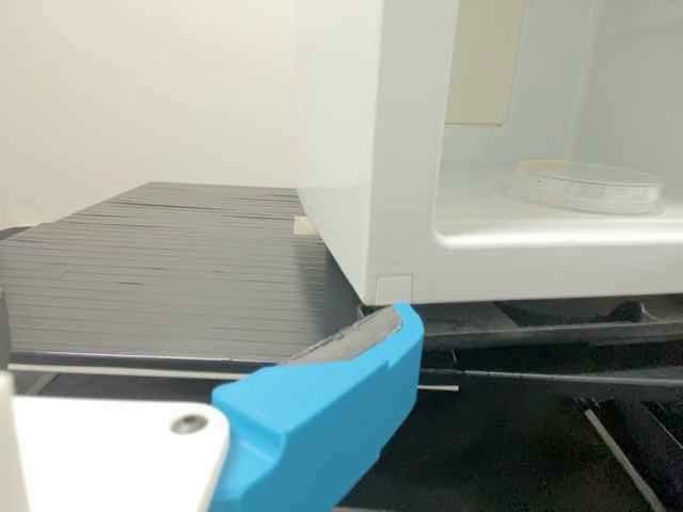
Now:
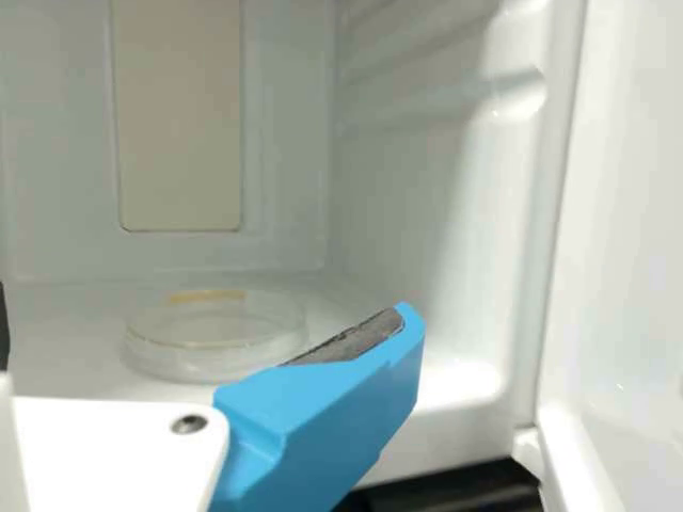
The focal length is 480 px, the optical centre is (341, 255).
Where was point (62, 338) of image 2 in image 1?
[448, 189]
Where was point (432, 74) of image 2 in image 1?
out of view
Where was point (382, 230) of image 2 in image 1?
[678, 118]
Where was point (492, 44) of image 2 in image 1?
out of view
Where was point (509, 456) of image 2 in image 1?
out of view
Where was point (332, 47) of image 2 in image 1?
out of view
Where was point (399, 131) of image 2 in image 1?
out of view
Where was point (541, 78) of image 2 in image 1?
out of view
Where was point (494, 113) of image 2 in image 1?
out of view
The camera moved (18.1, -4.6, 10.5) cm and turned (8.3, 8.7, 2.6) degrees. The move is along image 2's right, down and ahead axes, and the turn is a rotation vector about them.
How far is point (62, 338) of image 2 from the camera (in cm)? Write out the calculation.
Same point in image 1: (448, 189)
Lens distortion: small
With the camera's turn undone = (448, 189) rotated by (-8.3, -8.7, -2.6) degrees = (371, 257)
Shift in x = 371 − 62 = 309 px
Pixels from centre = 371 − 341 = 30 px
Depth = (focal length × move right − pixels from centre × move ahead) ÷ shift = (480 × 18.1 − 30 × 10.5) ÷ 309 = (8688 − 315) ÷ 309 = 8373 ÷ 309 = 27.1 cm
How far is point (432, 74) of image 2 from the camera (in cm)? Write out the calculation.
Same point in image 1: out of view, so can't triangulate
Estimated depth ≈ 27.6 cm
